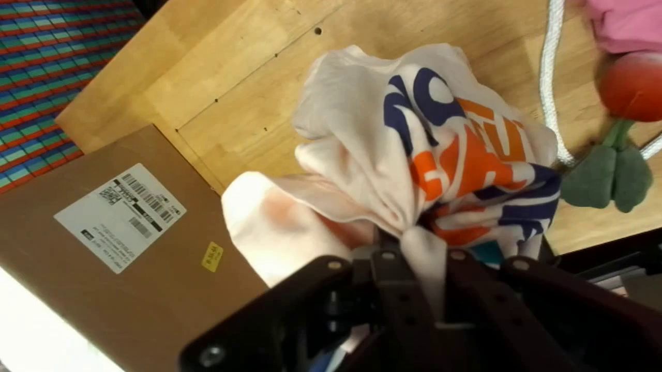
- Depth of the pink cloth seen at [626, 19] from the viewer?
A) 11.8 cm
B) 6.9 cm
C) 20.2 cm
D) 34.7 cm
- D)
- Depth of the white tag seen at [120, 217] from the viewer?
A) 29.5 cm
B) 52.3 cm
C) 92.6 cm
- B)
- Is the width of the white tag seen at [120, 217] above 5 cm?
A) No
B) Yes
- B)
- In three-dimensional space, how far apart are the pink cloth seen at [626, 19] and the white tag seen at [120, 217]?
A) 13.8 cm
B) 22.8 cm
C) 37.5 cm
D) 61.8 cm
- D)
